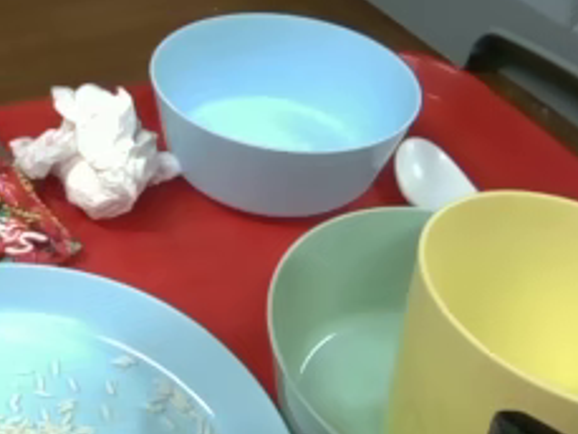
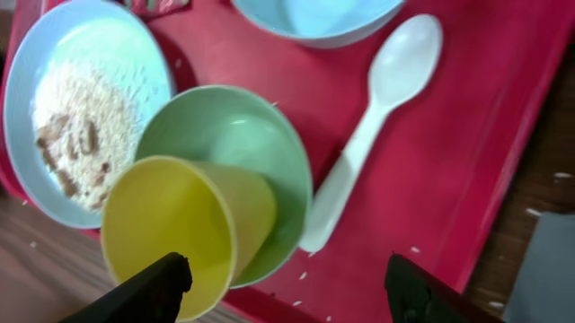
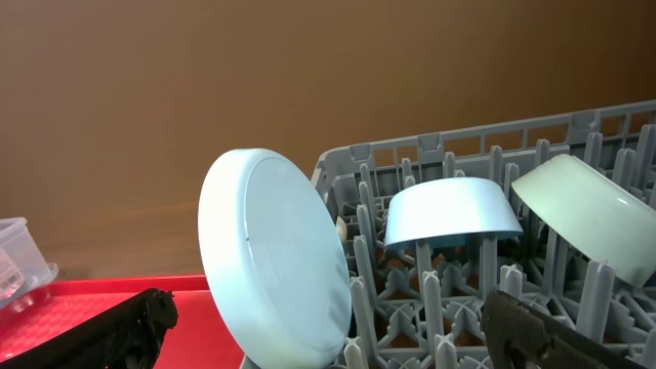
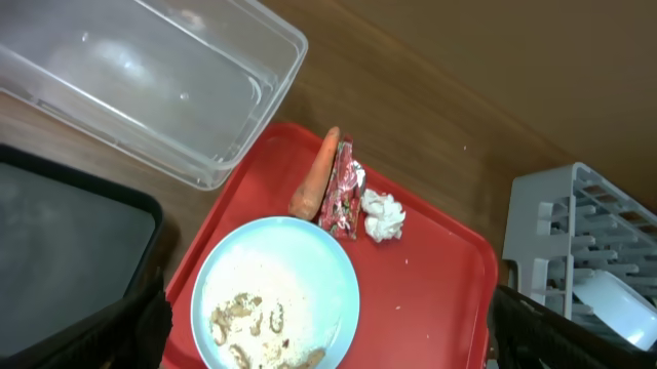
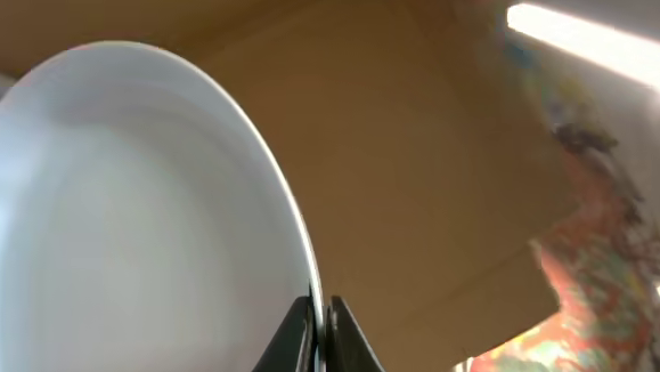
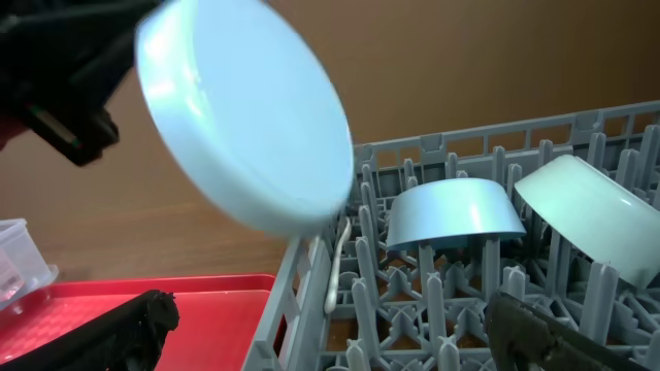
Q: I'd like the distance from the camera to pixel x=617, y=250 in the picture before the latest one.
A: 205.1 cm
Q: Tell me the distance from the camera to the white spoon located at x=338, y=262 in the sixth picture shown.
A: 35.4 cm
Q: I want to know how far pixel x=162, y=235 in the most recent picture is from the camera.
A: 57.2 cm
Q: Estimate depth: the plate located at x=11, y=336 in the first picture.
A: 28.7 cm
